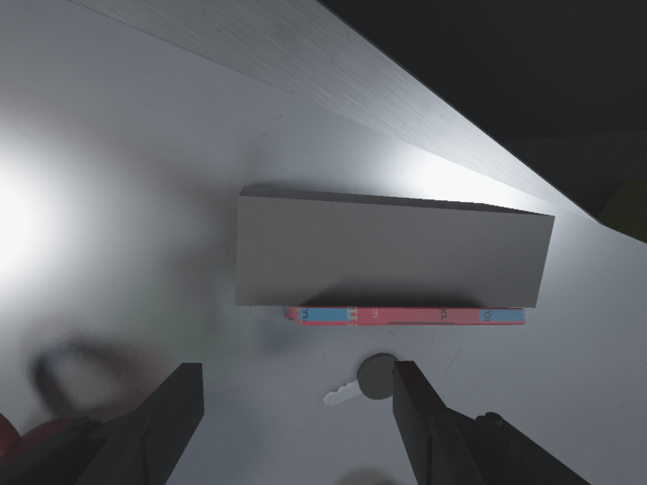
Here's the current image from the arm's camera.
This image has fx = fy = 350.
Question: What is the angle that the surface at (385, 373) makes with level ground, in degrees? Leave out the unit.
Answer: 0

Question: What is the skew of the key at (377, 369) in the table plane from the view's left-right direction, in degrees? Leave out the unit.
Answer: 41

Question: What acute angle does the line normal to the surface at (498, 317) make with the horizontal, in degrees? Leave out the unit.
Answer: 68

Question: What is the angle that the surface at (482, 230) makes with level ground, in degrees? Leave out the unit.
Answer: 0

